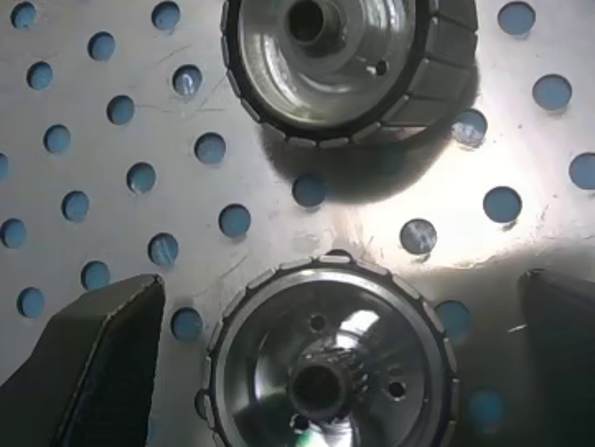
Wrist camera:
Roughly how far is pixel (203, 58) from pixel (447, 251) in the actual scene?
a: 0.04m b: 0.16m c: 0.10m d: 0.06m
d: 0.06m

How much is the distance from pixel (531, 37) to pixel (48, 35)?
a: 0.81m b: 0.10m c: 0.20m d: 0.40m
b: 0.10m

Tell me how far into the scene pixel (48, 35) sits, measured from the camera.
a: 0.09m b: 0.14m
b: 0.14m

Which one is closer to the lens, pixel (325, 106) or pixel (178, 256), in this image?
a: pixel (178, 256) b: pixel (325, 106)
b: pixel (325, 106)

